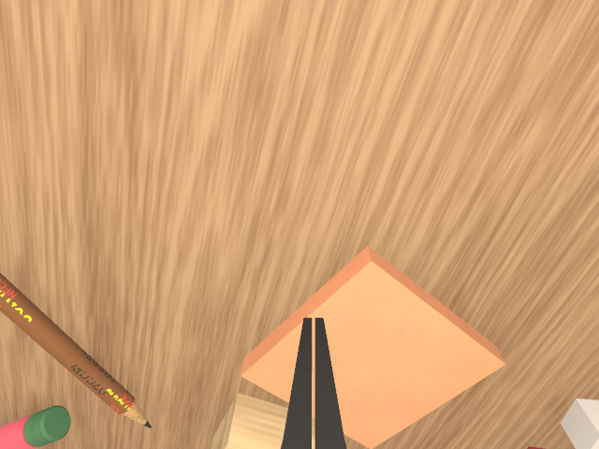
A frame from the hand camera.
Between the pen at pixel column 36, row 325 and the tile at pixel column 378, row 350, the distance is 13.4 centimeters.
The distance between the lens and the pen at pixel column 36, row 325 is 15.6 centimeters.
The distance from the spot at column 303, row 239 to the spot at column 221, row 296 is 4.2 centimeters.
For the spot at column 209, row 406 versus the tile at pixel column 378, row 350, closer to the camera is the tile at pixel column 378, row 350.
Looking through the camera, the spot at column 221, row 296 is about 15.6 centimeters away.
The spot at column 159, row 106 lies at a distance from the spot at column 151, row 297 of about 7.6 centimeters.
The spot at column 159, row 106 has a depth from the camera of 12.1 centimeters.
The estimated distance from the spot at column 237, row 405 to the spot at column 209, row 406 is 1.9 centimeters.
